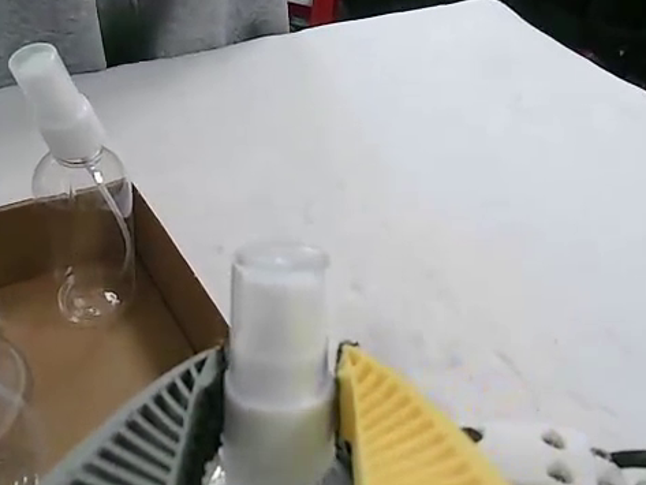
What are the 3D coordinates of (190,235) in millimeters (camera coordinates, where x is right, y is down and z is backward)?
(-82, -4, -376)

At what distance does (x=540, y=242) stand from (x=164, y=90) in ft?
0.983

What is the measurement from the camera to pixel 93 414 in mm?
282

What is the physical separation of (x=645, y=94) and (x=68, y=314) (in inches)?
21.67

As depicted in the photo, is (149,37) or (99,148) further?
(149,37)

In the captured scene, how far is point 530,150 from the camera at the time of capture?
501 millimetres

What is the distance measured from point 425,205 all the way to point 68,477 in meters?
0.369

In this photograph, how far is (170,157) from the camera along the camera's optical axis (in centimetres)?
42.3

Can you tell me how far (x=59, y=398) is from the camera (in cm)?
28.5

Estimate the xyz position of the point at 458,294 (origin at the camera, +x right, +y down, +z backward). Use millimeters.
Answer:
(82, 32, -379)

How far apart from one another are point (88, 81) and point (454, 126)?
0.292 metres

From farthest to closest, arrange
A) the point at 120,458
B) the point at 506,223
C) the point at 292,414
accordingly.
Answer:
the point at 506,223
the point at 292,414
the point at 120,458

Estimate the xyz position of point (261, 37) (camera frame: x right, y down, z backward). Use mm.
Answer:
(-56, -186, -557)

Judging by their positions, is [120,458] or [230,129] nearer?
[120,458]

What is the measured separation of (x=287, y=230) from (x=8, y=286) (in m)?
0.164

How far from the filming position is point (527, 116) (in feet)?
1.764

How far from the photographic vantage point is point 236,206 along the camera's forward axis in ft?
1.312

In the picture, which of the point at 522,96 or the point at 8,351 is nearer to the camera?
the point at 8,351

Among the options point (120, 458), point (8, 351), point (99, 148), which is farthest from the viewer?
point (99, 148)

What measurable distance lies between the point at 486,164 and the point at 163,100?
0.828 ft

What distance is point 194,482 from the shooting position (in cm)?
9.4

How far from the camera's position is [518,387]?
1.108 feet

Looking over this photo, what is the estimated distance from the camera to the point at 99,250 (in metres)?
0.297
